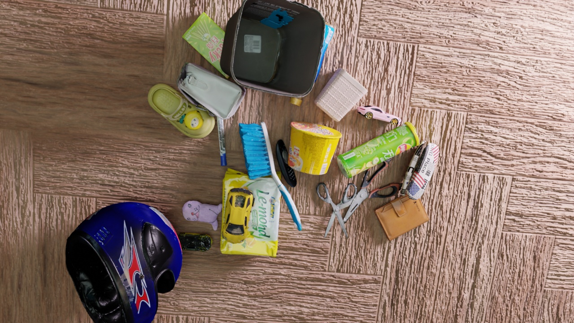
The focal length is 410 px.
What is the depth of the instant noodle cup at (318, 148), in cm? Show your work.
Edge pixels: (290, 137), (341, 137)
True span parallel to the image plane: about 13.4 cm
Apparent span = 341 - 290 = 51 px
Distance from the camera = focal length * true span / apparent span = 410 * 13.4 / 51 = 107.7 cm
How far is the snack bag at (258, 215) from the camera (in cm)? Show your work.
Edge pixels: (246, 174), (246, 255)
True span parallel to the image plane: about 22.1 cm
Apparent span = 255 - 174 = 81 px
Distance from the camera = focal length * true span / apparent span = 410 * 22.1 / 81 = 111.9 cm
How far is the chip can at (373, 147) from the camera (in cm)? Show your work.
Edge pixels: (339, 168), (416, 130)
True span parallel to the image plane: about 23.2 cm
Apparent span = sqrt((416 - 339)^2 + (168 - 130)^2) = 86 px
Distance from the camera = focal length * true span / apparent span = 410 * 23.2 / 86 = 110.6 cm
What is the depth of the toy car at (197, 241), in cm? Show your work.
Edge pixels: (178, 238), (212, 241)
True span parallel to the image plane: about 9.4 cm
Apparent span = sqrt((212 - 178)^2 + (241 - 238)^2) = 34 px
Distance from the camera = focal length * true span / apparent span = 410 * 9.4 / 34 = 113.4 cm
